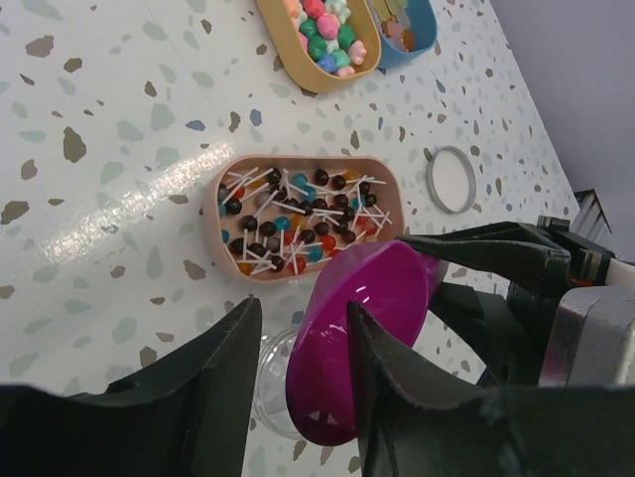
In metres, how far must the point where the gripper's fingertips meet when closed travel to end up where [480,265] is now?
0.111

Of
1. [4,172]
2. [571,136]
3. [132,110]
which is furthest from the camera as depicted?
[571,136]

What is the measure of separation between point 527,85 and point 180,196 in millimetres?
632

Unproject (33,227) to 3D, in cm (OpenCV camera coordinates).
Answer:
(-19.4, -1.0, 25.5)

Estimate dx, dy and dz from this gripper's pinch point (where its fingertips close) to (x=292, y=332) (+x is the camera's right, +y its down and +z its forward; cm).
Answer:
(-2.1, 5.8, 20.3)

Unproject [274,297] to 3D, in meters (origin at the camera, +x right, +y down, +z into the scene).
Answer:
(-0.044, 0.050, 0.347)

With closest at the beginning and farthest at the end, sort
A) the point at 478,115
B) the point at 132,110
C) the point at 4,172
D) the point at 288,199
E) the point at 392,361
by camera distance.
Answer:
1. the point at 392,361
2. the point at 4,172
3. the point at 132,110
4. the point at 288,199
5. the point at 478,115

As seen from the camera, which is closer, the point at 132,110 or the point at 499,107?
the point at 132,110

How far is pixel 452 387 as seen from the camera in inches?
2.67

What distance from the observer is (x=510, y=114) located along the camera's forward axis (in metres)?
0.592

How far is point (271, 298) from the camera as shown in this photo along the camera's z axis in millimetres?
345

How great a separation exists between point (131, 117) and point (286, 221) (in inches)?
5.74

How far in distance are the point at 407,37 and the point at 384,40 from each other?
8.7cm

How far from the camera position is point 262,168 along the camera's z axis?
327 millimetres

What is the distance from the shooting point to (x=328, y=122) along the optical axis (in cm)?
40.0

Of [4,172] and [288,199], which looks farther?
[288,199]

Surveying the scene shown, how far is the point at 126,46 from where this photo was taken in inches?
11.74

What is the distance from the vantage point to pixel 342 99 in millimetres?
413

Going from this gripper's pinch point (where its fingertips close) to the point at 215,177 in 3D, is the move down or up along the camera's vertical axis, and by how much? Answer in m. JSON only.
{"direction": "up", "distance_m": 0.074}

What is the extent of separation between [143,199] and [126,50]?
11.8cm

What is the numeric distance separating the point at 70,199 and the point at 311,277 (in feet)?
0.670

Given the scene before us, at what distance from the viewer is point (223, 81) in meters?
0.340

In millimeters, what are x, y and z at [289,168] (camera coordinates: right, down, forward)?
(-31, -66, 349)

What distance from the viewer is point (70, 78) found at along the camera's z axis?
0.276 m

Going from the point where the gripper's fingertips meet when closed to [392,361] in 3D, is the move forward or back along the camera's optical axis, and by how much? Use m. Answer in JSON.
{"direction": "back", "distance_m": 0.063}

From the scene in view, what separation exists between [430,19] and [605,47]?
0.323 meters

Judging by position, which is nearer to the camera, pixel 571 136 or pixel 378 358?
pixel 378 358
